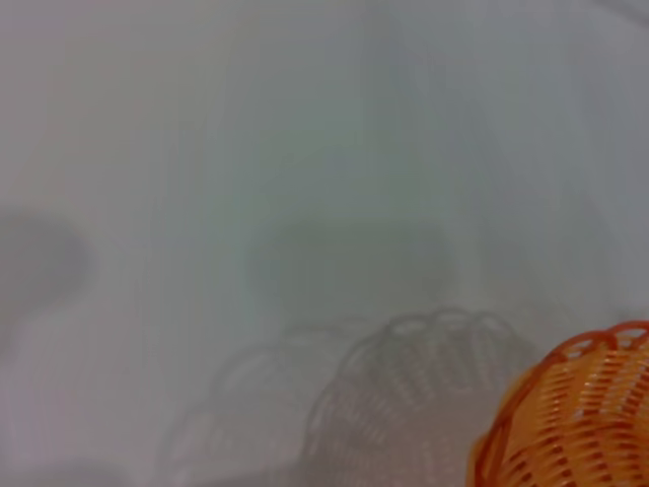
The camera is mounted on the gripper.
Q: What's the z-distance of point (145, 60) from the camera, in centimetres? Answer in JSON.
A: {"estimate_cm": 26.4}
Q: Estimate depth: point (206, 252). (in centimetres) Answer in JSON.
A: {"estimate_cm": 25.1}
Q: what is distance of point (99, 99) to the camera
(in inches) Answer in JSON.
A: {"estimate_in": 9.7}
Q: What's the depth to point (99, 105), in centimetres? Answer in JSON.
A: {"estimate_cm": 24.6}
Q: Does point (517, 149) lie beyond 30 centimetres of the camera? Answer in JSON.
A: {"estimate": true}
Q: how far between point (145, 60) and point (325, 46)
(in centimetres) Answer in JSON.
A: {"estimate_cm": 11.0}
